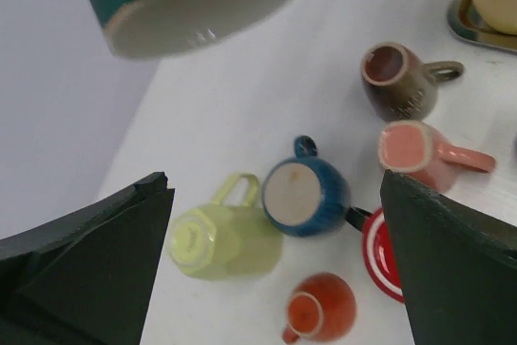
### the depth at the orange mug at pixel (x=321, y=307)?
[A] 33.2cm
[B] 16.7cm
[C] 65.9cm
[A]

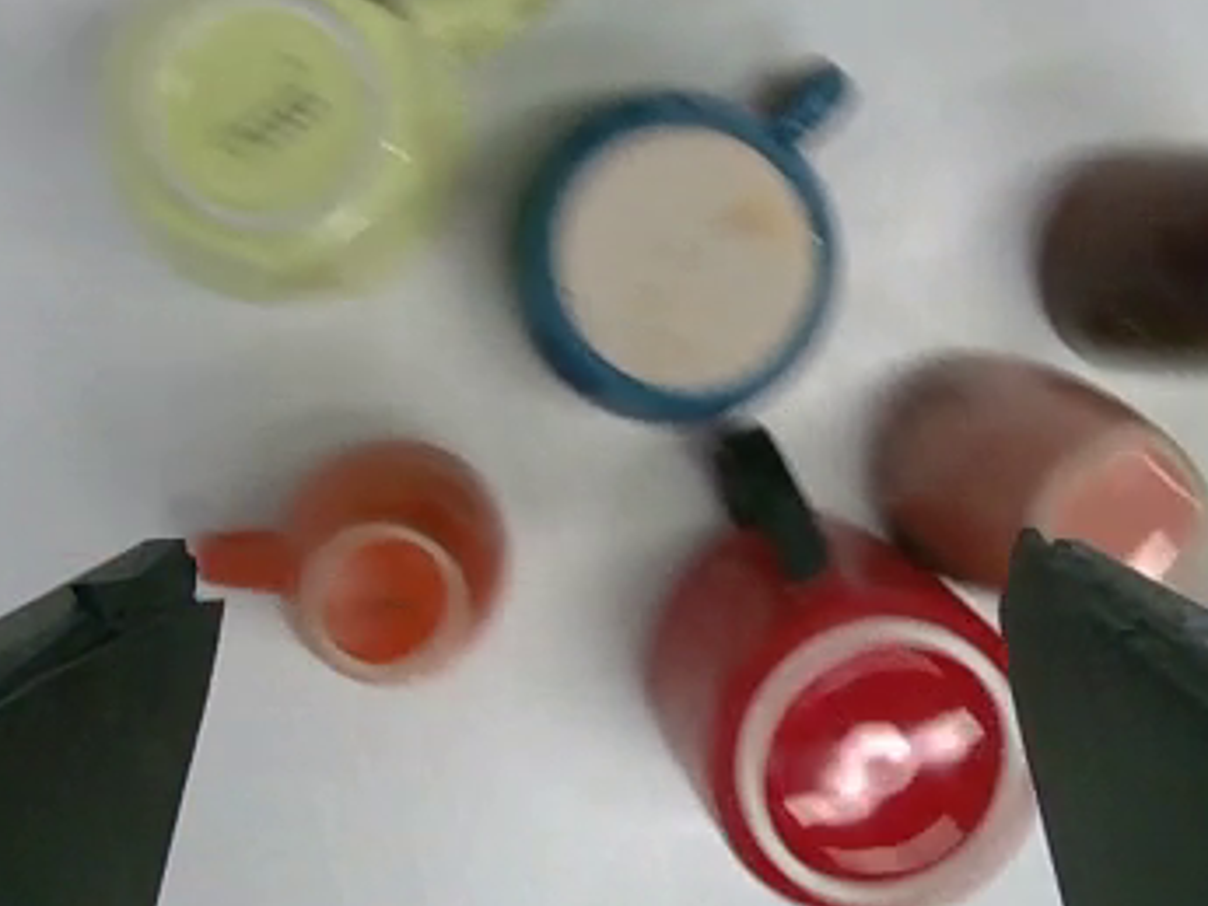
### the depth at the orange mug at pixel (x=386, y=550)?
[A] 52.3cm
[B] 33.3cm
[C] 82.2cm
[B]

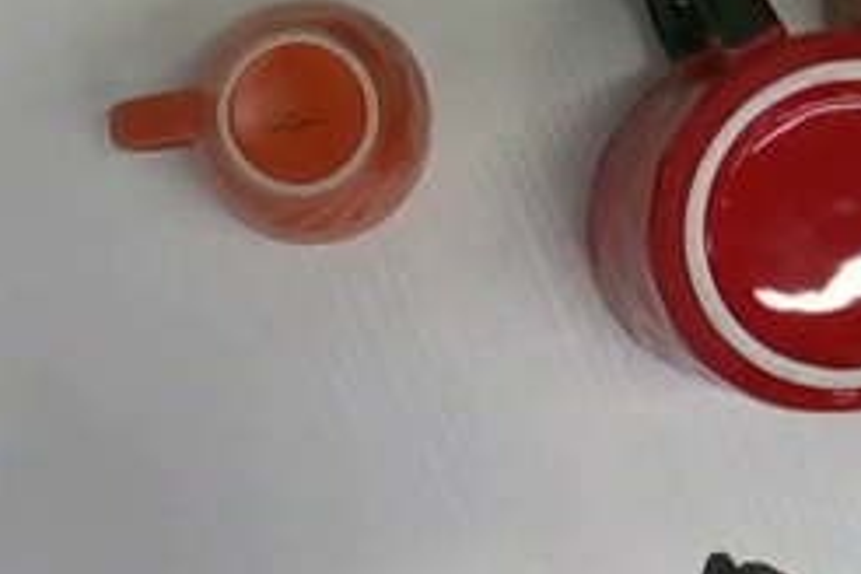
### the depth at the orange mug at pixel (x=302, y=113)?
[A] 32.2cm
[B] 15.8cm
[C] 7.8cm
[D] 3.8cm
[A]

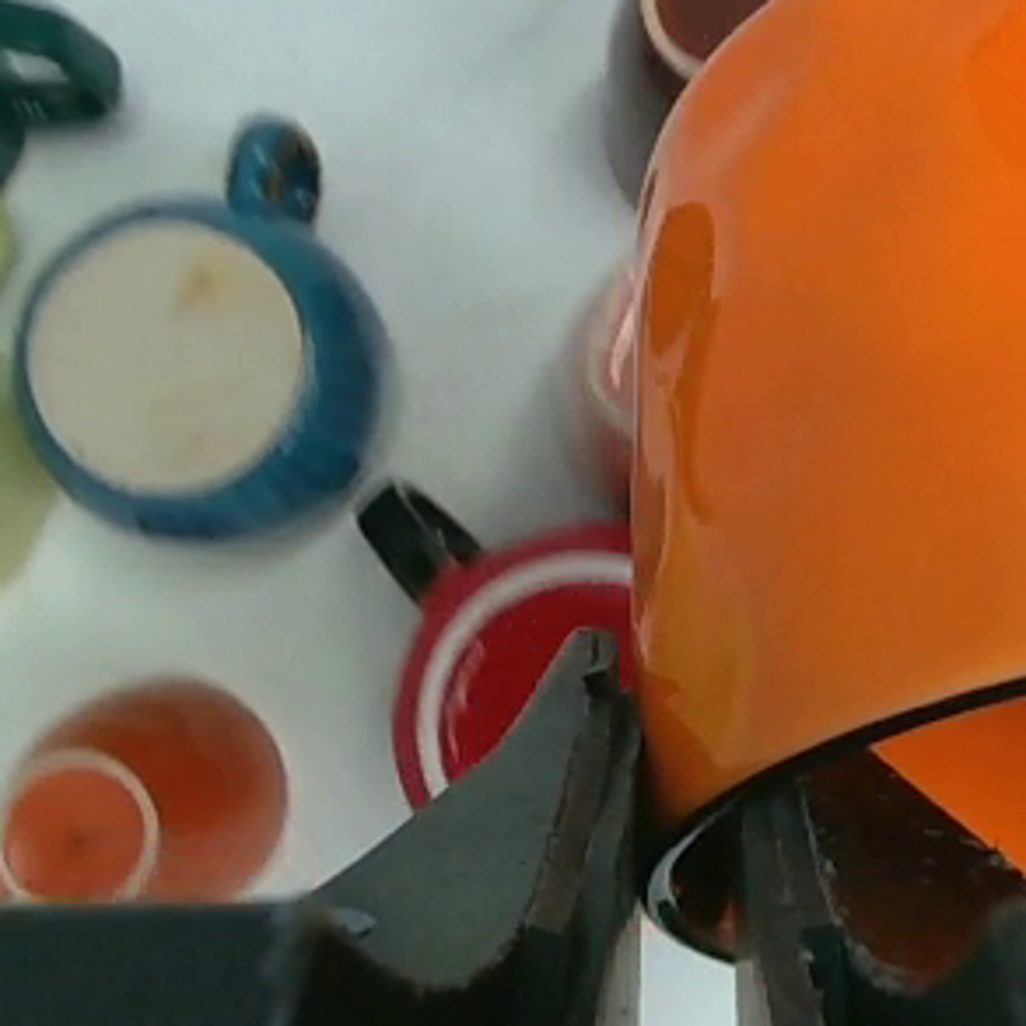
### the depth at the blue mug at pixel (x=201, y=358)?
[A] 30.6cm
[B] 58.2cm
[A]

